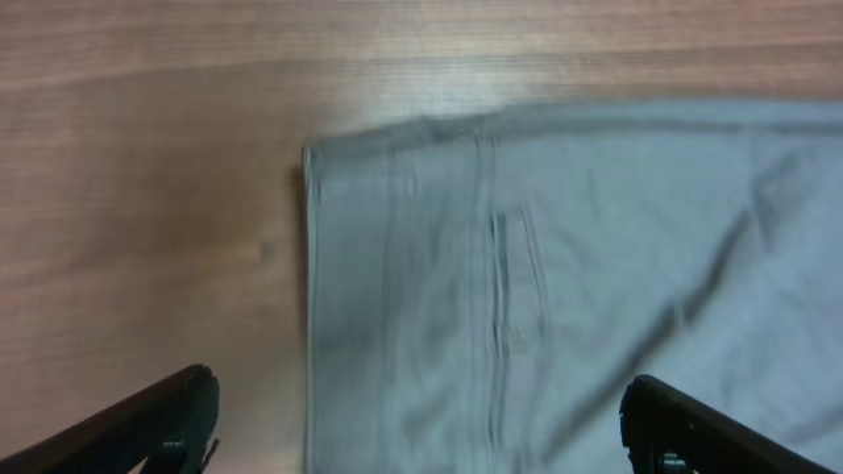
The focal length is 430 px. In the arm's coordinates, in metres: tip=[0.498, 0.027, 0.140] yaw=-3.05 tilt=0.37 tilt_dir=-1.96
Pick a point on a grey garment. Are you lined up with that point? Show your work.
Grey garment: pixel (560, 248)
Going straight down, the gripper lands at: (375, 266)
Gap right in the picture ≈ 0.100 m
Gap up in the picture ≈ 0.012 m
Picture right, in the arm's axes = (cos(yaw), sin(yaw)) = (cos(-3.05), sin(-3.05)) = (-0.996, -0.091)
Picture up, in the arm's axes = (-sin(yaw), cos(yaw)) = (0.091, -0.996)
Move = gap right * picture right + gap up * picture up = 0.100 * (-0.996, -0.091) + 0.012 * (0.091, -0.996) = (-0.099, -0.021) m
New position = tip + move = (0.498, 0.027) + (-0.099, -0.021) = (0.399, 0.006) m
Length of the move = sqrt((-0.099)^2 + (-0.021)^2) = 0.101 m
Lined up (within 0.02 m)? 0.101 >= 0.02, so no
